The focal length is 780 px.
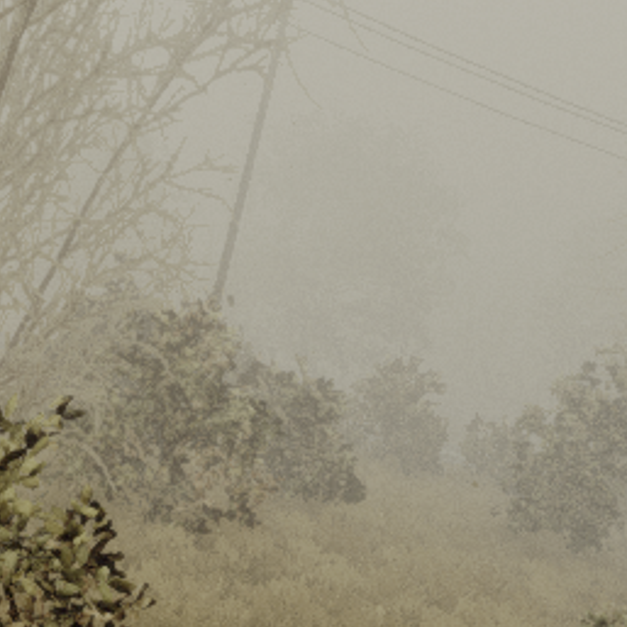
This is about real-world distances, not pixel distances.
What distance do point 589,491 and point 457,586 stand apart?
5.70 meters

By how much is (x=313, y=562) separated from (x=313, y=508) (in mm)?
3870

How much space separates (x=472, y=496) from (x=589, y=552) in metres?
4.13

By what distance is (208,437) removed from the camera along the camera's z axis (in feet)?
39.3

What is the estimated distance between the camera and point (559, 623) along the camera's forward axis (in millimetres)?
13817

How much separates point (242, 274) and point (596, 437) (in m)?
29.2

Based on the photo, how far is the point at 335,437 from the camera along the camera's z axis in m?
15.5

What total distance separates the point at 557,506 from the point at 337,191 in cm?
2968

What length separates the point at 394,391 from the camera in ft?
83.3

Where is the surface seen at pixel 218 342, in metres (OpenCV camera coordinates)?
(-1.39, 0.35, 11.10)

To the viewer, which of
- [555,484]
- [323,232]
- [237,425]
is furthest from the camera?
[323,232]

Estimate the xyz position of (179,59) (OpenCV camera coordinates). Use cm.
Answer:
(-199, -379, 1107)

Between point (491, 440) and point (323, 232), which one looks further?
point (323, 232)

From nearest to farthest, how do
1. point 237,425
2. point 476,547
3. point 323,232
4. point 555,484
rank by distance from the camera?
1. point 237,425
2. point 476,547
3. point 555,484
4. point 323,232

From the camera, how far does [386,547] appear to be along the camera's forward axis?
14.5 m

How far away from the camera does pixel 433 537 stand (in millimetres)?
16445

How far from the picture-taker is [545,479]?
696 inches

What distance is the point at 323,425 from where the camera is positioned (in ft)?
50.7

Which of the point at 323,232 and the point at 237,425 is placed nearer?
the point at 237,425

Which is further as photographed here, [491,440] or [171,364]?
[491,440]
